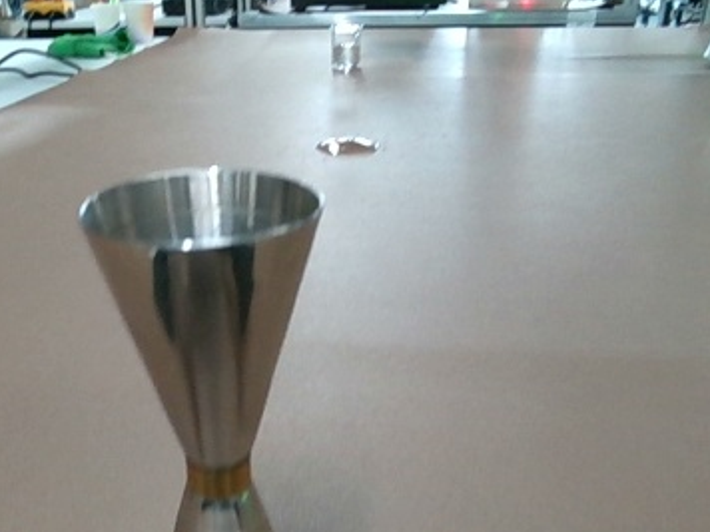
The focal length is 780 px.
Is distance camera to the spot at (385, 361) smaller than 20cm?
nope

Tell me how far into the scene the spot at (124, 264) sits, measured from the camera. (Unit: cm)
It's 13.2cm away.

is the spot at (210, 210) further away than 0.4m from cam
nope

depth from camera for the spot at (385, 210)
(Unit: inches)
About 21.2in from the camera.

